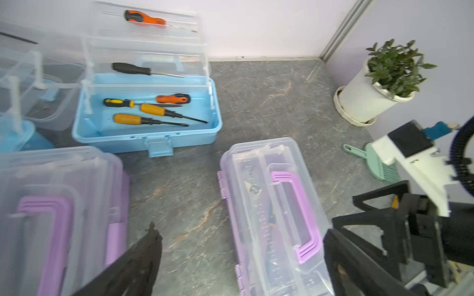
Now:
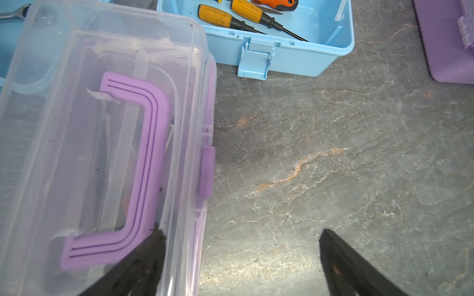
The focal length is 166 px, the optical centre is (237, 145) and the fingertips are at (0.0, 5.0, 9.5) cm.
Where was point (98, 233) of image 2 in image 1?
out of view
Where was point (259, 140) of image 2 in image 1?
[173, 201]
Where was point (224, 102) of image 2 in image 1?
[141, 179]
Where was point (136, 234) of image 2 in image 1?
out of view
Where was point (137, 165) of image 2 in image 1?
[45, 257]
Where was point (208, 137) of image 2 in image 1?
[115, 216]
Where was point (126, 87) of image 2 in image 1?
[39, 203]
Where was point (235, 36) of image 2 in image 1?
[135, 138]
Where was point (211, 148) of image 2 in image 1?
[116, 224]
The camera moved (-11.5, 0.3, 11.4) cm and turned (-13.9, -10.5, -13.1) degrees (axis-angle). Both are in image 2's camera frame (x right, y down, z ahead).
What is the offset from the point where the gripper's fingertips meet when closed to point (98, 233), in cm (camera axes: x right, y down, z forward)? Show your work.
Same point in image 1: out of view, so can't triangulate
Estimated depth: about 11.3 cm
Right of the camera: about -9.5 cm
Down from the camera: about 5.6 cm
Offset = (right, down, depth) - fingertips = (-9.5, 5.6, 11.3) - (0.0, 5.0, 9.5) = (-9.5, 0.6, 1.8) cm
Between the fingers? no
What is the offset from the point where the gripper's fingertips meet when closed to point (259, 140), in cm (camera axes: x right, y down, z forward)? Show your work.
Same point in image 1: (173, 201)
Lens distortion: small
With the camera's turn undone = (173, 201) rotated by (13.9, 10.5, 13.1) degrees = (202, 146)
Shift in x = 202 - 259 = -57 px
Pixels from centre = 202 - 237 = -35 px
Depth = (focal length * move right - pixels from centre * move ahead) / shift = (166 * (-11.5) - (-35) * 11.4) / (-57) = (-1909 - (-399)) / (-57) = -1510 / (-57) = 26.5 cm
Right of the camera: about 3.4 cm
Down from the camera: about -0.9 cm
Offset = (right, down, depth) - fingertips = (3.4, -0.9, 26.5) - (0.0, 5.0, 9.5) = (3.4, -5.9, 17.0) cm
Between the fingers? no
